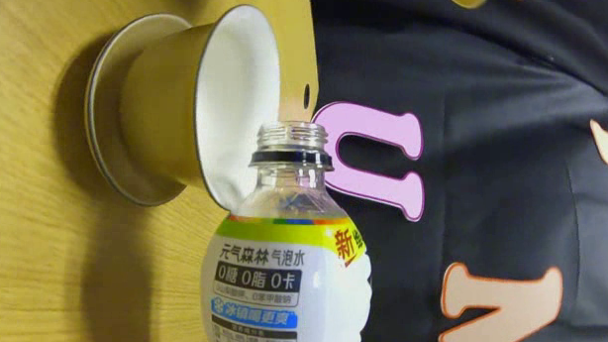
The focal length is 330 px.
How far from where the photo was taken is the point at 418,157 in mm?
747

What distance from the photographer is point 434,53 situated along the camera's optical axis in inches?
33.25

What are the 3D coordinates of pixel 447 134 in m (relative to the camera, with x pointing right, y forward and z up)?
(0.376, 0.772, 0.122)

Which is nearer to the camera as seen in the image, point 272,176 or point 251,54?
point 272,176

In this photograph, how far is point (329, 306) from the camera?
8.6 centimetres

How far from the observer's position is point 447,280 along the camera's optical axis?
580 mm

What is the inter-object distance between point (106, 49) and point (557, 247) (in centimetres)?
88.6

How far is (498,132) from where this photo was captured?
76.0cm

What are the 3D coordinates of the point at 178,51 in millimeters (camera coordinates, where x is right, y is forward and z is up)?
(-50, 116, 59)

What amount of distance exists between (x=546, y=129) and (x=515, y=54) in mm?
297

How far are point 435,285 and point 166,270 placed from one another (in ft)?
1.87

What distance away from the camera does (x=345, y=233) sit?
3.89 inches

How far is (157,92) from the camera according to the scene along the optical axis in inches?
4.51

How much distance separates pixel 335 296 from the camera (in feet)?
0.29

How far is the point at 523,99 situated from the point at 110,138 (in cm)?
106.3

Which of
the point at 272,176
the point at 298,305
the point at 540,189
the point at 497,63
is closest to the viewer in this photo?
the point at 298,305

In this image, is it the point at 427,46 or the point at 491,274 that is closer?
the point at 491,274

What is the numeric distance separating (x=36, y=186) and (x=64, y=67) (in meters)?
0.06

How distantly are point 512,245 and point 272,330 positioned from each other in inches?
28.52

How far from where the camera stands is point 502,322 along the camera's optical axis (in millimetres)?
503

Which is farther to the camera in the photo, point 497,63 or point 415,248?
point 497,63

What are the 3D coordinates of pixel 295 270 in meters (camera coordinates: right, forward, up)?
(-0.002, 0.086, -0.032)

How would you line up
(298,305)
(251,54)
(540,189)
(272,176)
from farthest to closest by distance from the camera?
(540,189)
(251,54)
(272,176)
(298,305)
